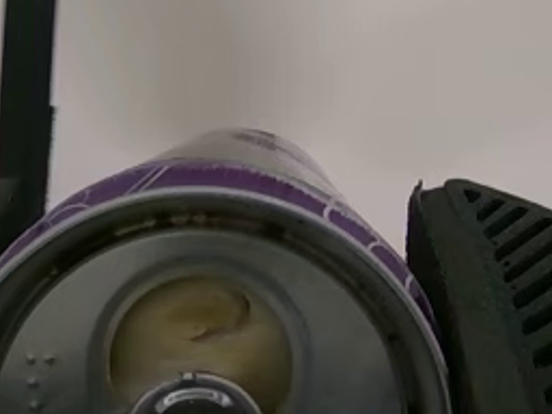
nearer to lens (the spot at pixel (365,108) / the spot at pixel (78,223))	The spot at pixel (78,223).
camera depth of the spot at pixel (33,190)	294 millimetres.
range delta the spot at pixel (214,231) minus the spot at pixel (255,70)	-210 millimetres.
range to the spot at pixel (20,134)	293 millimetres.
